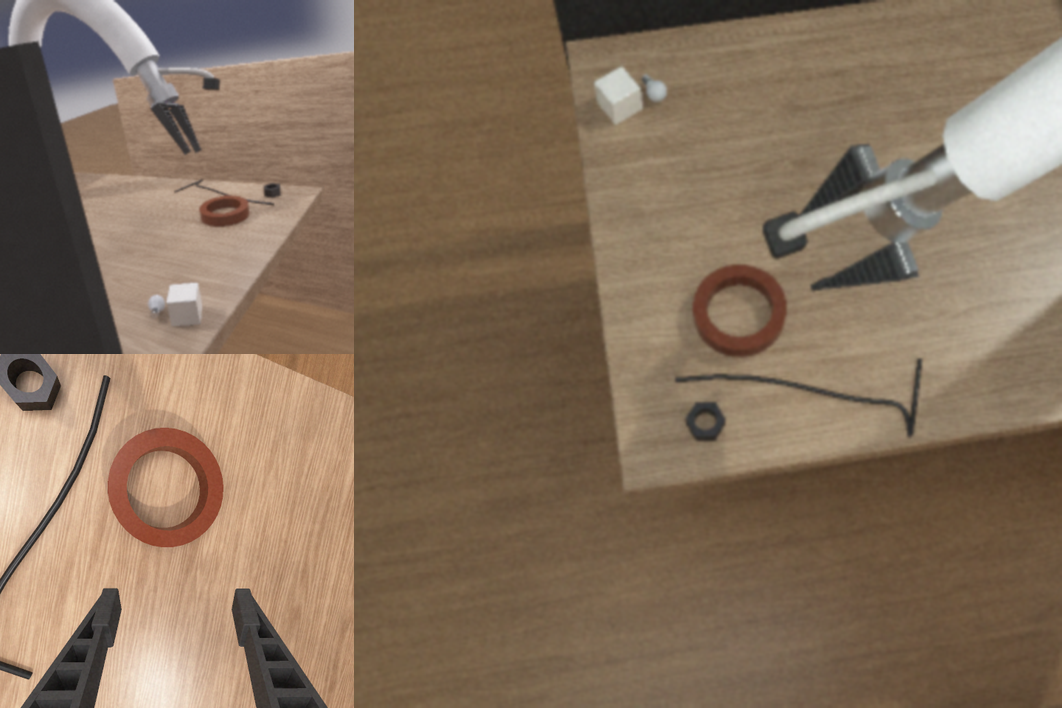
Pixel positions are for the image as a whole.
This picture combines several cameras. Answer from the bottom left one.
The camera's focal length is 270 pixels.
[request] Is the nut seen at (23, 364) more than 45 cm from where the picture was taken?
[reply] No
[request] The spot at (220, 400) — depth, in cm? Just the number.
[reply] 27.0
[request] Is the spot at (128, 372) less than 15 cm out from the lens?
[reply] No
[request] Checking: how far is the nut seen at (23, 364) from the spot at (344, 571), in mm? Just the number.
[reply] 405
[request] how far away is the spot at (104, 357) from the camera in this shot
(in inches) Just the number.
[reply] 9.4
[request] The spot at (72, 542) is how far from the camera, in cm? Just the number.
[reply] 25.0
